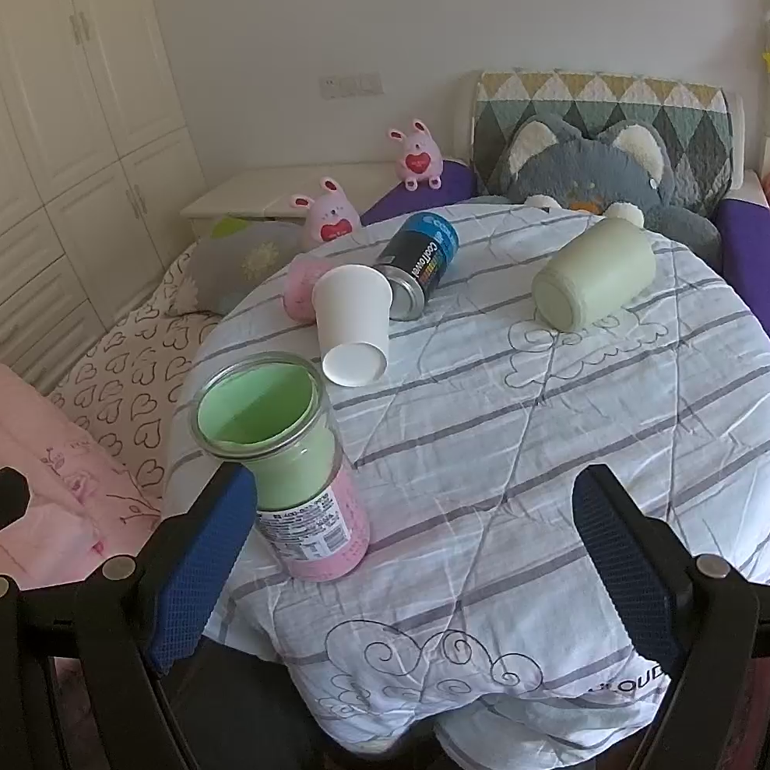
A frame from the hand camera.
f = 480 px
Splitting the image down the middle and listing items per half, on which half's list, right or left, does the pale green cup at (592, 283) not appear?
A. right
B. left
B
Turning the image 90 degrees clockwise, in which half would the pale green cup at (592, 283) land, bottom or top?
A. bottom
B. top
A
